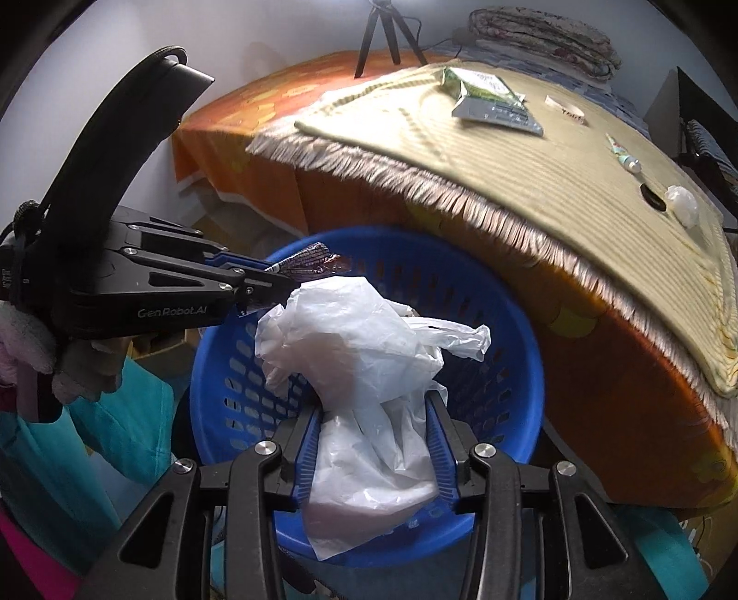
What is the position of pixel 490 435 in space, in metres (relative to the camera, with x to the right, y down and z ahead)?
(0.086, 0.083, 0.180)

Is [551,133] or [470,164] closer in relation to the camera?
[470,164]

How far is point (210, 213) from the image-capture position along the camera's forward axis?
2.231ft

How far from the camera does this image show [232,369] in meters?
0.220

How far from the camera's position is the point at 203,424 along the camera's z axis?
16.6cm

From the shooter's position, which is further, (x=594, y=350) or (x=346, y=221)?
(x=346, y=221)

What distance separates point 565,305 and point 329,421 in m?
0.152

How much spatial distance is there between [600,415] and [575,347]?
0.077 m

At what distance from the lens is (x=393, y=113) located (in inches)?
9.09

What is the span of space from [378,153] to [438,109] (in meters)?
0.118

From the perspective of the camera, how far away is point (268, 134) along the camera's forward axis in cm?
24.9

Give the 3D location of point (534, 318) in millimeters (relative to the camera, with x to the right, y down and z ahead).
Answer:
(115, -1, 176)

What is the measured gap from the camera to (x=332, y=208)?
0.251 meters

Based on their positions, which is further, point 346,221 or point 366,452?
point 346,221

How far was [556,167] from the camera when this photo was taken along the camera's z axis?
0.583 feet

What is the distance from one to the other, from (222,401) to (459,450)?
0.617 feet

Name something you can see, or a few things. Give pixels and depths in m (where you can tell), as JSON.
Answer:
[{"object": "dark cap", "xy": [652, 198]}, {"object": "orange cloth", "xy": [622, 369]}, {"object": "white wad", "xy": [682, 203]}, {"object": "crumpled white plastic bag", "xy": [364, 350], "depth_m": 0.104}, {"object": "green snack packet", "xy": [488, 93], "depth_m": 0.201}, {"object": "small tube", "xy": [622, 153]}]

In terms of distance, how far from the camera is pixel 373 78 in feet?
1.128
